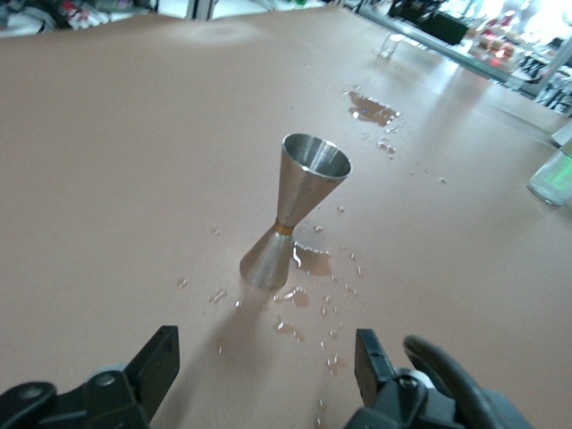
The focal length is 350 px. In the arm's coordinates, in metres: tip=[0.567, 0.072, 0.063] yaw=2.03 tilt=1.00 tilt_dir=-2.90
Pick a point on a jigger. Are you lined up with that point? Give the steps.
Jigger: at (292, 211)
Going straight down, the gripper lands at: (236, 407)
Gap right in the picture: about 0.011 m
Gap up in the picture: about 0.097 m
Picture right, in the arm's axes = (cos(yaw), sin(yaw)) = (cos(2.03), sin(2.03)) = (-0.443, 0.896)
Picture up, in the arm's axes = (-sin(yaw), cos(yaw)) = (-0.896, -0.443)
Move = gap right * picture right + gap up * picture up = 0.011 * (-0.443, 0.896) + 0.097 * (-0.896, -0.443) = (-0.092, -0.033) m
Target = tip + move = (0.567, 0.072) + (-0.092, -0.033) = (0.475, 0.039) m
Length of the move = sqrt((-0.092)^2 + (-0.033)^2) = 0.098 m
Lined up (within 0.02 m)? 0.098 >= 0.02, so no
